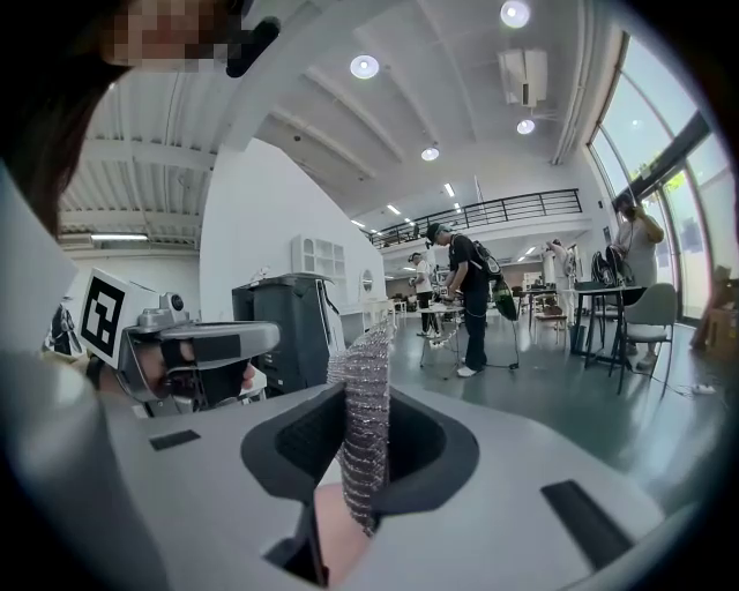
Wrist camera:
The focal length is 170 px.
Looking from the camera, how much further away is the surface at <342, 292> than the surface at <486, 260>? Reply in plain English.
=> The depth offset of the surface at <342, 292> relative to the surface at <486, 260> is 1.72 metres.
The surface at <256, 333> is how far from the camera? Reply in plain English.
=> The distance between the camera and the surface at <256, 333> comes out to 0.14 metres.
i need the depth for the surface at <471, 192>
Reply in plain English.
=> The camera is separated from the surface at <471, 192> by 5.38 metres.
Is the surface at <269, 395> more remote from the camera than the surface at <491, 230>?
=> No.
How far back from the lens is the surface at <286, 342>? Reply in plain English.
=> In this image, the depth of the surface at <286, 342> is roughly 1.14 metres.
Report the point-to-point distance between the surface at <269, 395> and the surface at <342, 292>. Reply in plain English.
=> The real-world distance between the surface at <269, 395> and the surface at <342, 292> is approximately 2.17 metres.
